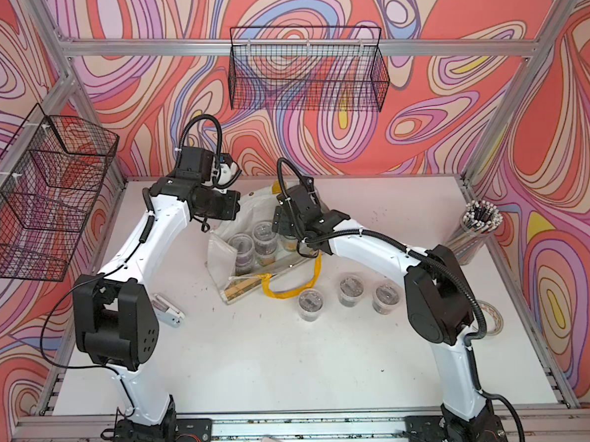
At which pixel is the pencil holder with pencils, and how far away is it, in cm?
(479, 217), 92.2 cm
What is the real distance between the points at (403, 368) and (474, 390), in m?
0.23
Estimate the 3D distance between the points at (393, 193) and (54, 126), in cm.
98.3
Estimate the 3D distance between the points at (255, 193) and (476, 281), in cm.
64.5
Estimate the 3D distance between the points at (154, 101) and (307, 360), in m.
0.81
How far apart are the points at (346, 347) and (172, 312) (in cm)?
43.2
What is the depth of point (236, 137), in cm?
113.9
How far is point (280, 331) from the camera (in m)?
0.91
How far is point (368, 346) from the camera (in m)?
0.88
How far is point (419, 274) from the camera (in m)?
0.54
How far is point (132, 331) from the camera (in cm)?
47.2
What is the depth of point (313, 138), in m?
1.15
